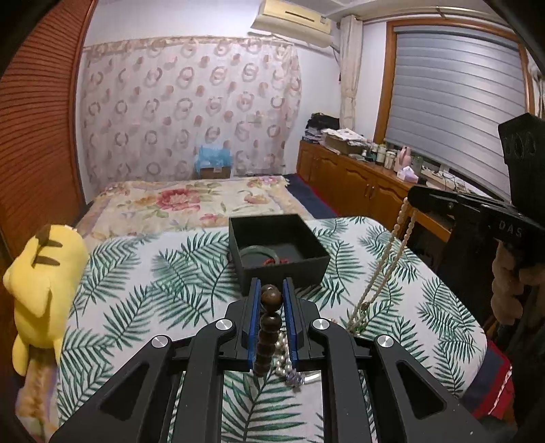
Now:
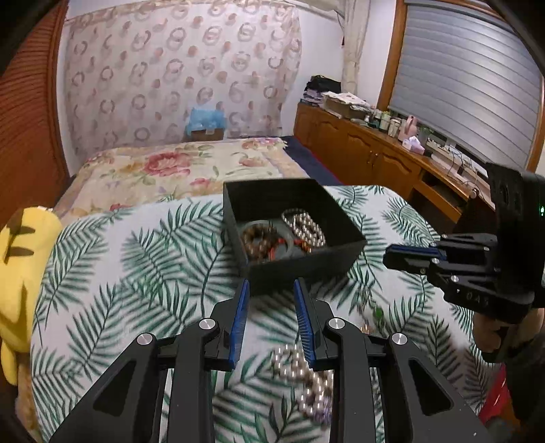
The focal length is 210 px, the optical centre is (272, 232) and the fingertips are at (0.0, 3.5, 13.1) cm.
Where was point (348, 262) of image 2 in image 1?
[319, 274]
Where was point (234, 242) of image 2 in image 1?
[236, 260]
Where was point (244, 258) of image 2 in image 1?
[243, 271]
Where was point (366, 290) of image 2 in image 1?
[335, 296]
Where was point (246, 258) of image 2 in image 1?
[244, 270]
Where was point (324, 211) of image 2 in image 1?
[304, 237]
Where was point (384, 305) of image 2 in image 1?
[350, 307]
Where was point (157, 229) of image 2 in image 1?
[179, 250]
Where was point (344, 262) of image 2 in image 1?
[315, 273]
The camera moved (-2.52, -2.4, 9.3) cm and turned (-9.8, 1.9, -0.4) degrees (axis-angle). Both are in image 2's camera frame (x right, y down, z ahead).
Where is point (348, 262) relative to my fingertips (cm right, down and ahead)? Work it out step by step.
Match in image 1: (319, 274)
Lens distortion: too large to triangulate
Estimated depth ≈ 21.8 cm
Right of the camera ≈ 8.4 cm
Down from the camera ≈ 3.4 cm
From the fingertips = (right, down, depth) − fingertips = (8.4, 3.4, 21.8) − (0.0, 3.5, 13.1) = (8.4, -0.1, 8.7) cm
Would the fingertips close on that exact spot? no
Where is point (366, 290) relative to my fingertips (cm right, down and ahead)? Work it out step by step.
Match in image 1: (335, 296)
Lens distortion: too large to triangulate
Estimated depth ≈ 22.4 cm
Right of the camera ≈ 11.2 cm
Down from the camera ≈ 7.0 cm
From the fingertips = (right, down, depth) − fingertips = (11.2, 7.0, 22.4) − (0.0, 3.5, 13.1) = (11.2, 3.5, 9.3) cm
Would the fingertips close on that exact spot? no
